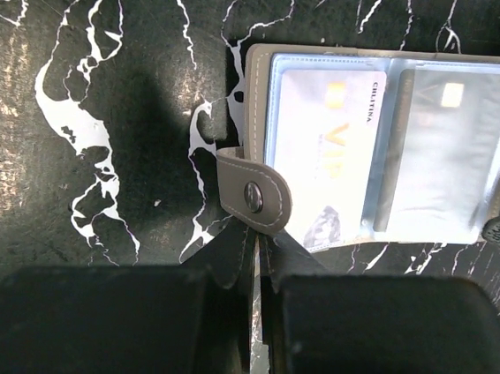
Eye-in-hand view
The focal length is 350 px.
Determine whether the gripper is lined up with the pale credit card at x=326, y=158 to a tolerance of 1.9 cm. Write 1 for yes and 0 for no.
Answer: 0
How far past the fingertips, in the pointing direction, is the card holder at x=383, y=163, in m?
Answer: 0.03 m.
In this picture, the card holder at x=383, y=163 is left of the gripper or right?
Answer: Right.
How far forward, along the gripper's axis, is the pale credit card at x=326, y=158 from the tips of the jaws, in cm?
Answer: 2 cm.
